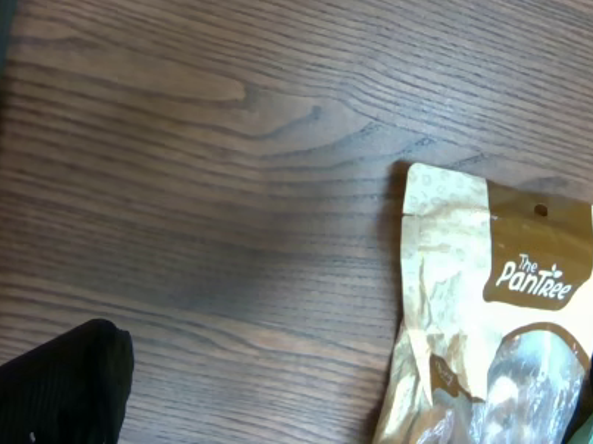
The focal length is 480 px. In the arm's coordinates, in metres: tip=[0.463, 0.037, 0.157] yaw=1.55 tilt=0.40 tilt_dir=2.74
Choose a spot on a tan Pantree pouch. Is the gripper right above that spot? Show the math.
Tan Pantree pouch: at (521, 258)
Where the gripper would land: (306, 217)
Gap right in the picture ~ 0.103 m
Gap up in the picture ~ -0.016 m
Picture right, in the arm's axes = (cos(yaw), sin(yaw)) = (cos(1.55), sin(1.55)) = (0.021, 1.000)
Picture up, in the arm's axes = (-sin(yaw), cos(yaw)) = (-1.000, 0.021)
Move = gap right * picture right + gap up * picture up = 0.103 * (0.021, 1.000) + (-0.016) * (-1.000, 0.021) = (0.018, 0.103) m
Target = tip + move = (0.463, 0.037) + (0.018, 0.103) = (0.481, 0.140) m
Length of the move = sqrt(0.018**2 + 0.103**2) = 0.105 m
Lined up (within 0.02 m)? 0.105 >= 0.02, so no
